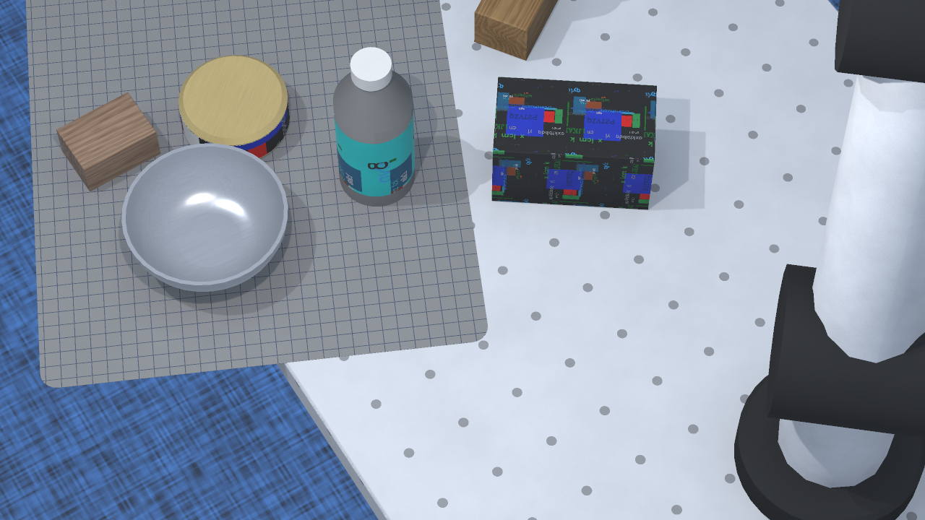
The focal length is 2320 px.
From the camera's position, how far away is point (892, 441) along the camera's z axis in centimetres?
165.7

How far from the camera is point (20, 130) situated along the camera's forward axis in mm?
2798

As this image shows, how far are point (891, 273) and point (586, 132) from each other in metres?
0.368

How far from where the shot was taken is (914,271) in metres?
1.437

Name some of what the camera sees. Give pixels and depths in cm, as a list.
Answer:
- bottle (374, 131): 170.5 cm
- bowl (205, 217): 178.6 cm

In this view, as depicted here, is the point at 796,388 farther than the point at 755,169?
No

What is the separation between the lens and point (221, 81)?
5.943ft

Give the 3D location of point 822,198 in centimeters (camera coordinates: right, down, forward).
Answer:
(27.9, -4.8, 180.0)

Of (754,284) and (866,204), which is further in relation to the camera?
(754,284)

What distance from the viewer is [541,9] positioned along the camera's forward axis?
6.061ft

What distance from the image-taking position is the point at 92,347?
1734mm

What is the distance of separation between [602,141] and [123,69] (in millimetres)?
400

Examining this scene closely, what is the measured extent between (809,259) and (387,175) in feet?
1.075

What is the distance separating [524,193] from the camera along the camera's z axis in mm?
1785

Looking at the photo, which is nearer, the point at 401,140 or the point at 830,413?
the point at 830,413

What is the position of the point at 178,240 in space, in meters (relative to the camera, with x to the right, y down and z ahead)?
(-0.217, -0.015, 1.775)

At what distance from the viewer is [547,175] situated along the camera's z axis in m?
1.760

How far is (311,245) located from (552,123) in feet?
0.681
